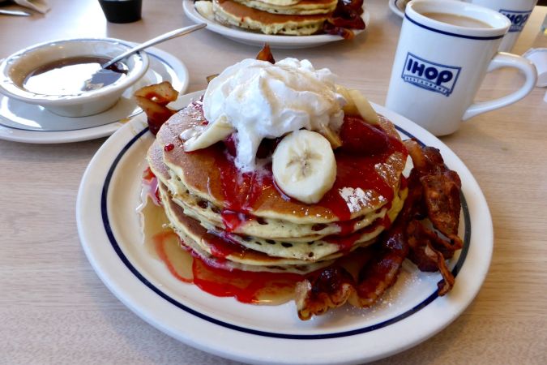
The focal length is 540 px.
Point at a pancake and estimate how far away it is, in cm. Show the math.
Pixel: (282, 243)
Opposite edges: (168, 207), (369, 241)
Apparent size = √((369 − 168)² + (241 − 207)²) = 204 px
True size ≈ 11.7 cm
Depth = focal length × true size ÷ apparent size = 540 × 11.7 ÷ 204 = 31.0 cm
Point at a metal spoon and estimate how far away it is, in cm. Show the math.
Pixel: (155, 42)
Opposite edges: (101, 66), (204, 23)
Apparent size = √((204 − 101)² + (66 − 23)²) = 112 px
True size ≈ 10.5 cm
Depth = focal length × true size ÷ apparent size = 540 × 10.5 ÷ 112 = 50.6 cm
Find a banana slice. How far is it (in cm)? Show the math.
Pixel: (304, 165)
Opposite edges: (298, 130), (310, 203)
Apparent size = √((310 − 298)² + (203 − 130)²) = 74 px
True size ≈ 4.0 cm
Depth = focal length × true size ÷ apparent size = 540 × 4.0 ÷ 74 = 29.2 cm
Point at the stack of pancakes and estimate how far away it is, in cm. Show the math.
Pixel: (266, 213)
Opposite edges: (159, 186), (380, 230)
Apparent size = √((380 − 159)² + (230 − 186)²) = 225 px
True size ≈ 12.9 cm
Depth = focal length × true size ÷ apparent size = 540 × 12.9 ÷ 225 = 31.0 cm
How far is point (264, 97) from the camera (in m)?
0.289
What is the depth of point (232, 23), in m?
0.579
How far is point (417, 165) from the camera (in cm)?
35.2
